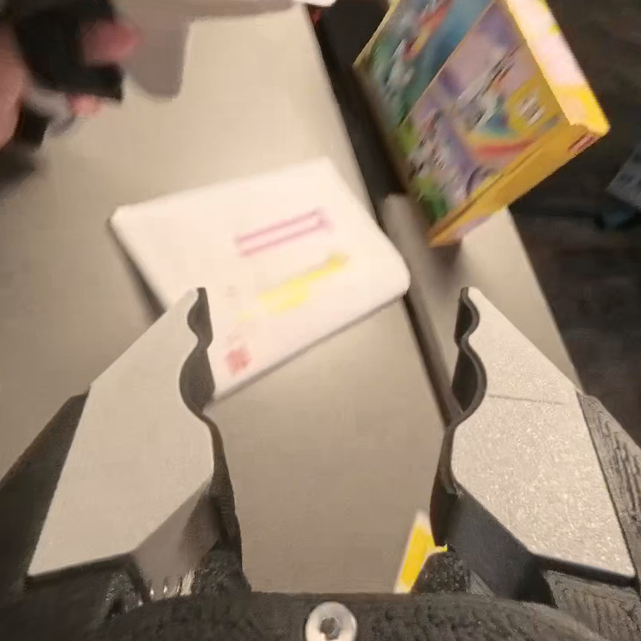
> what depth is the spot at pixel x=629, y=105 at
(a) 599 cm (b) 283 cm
b
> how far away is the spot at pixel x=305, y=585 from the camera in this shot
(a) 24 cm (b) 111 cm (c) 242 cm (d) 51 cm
a
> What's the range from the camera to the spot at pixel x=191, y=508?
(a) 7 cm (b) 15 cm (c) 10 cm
a
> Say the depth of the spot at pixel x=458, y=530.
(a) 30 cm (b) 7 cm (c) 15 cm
b
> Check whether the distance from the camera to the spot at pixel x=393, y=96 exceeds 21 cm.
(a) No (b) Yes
b
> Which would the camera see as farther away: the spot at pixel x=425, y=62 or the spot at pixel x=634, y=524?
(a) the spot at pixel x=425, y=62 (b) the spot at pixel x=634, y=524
a
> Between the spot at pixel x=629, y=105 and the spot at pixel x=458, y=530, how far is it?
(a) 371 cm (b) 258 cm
a
